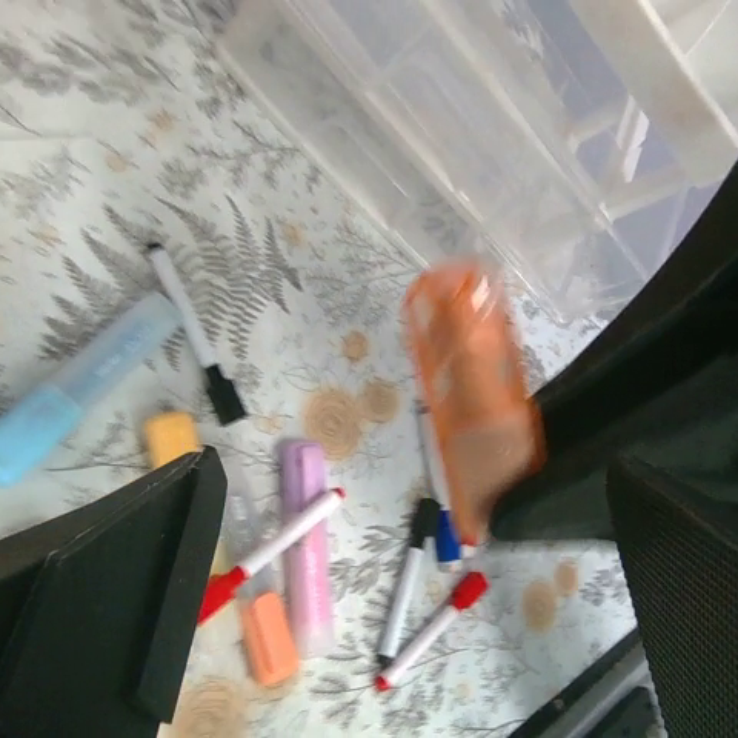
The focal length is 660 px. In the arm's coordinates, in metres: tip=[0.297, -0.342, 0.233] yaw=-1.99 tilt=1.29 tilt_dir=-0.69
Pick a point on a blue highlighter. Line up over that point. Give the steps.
Blue highlighter: at (13, 446)
Spot straight below the gripper: (89, 523)
Gap right in the image ≈ -0.040 m
Gap up in the image ≈ 0.027 m
Image right, in the arm's axes = (cos(yaw), sin(yaw)) = (cos(-1.99), sin(-1.99)) = (-0.407, -0.913)
Image up, in the arm's axes = (-sin(yaw), cos(yaw)) = (0.913, -0.407)
Move = gap right × image right + gap up × image up = -0.040 × (-0.407, -0.913) + 0.027 × (0.913, -0.407) = (0.041, 0.026) m
New position = tip + move = (0.297, -0.342) + (0.041, 0.026) = (0.338, -0.316) m
Distance to move = √(0.041² + 0.026²) = 0.049 m
Lined up already (within 0.02 m)? 0.049 ≥ 0.02, so no
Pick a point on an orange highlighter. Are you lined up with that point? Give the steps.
Orange highlighter: at (465, 352)
Spot straight below the gripper: (89, 523)
Gap right in the image ≈ -0.005 m, after correcting for the viewing angle (in raw pixels, the point is right of the landing spot)
Gap up in the image ≈ 0.019 m
Image right, in the arm's axes = (cos(yaw), sin(yaw)) = (cos(-1.99), sin(-1.99)) = (-0.407, -0.913)
Image up, in the arm's axes = (-sin(yaw), cos(yaw)) = (0.913, -0.407)
Move = gap right × image right + gap up × image up = -0.005 × (-0.407, -0.913) + 0.019 × (0.913, -0.407) = (0.019, -0.003) m
New position = tip + move = (0.297, -0.342) + (0.019, -0.003) = (0.316, -0.345) m
Distance to move = √(0.019² + (-0.003)²) = 0.019 m
Lined up (within 0.02 m)? 0.019 < 0.02, so yes
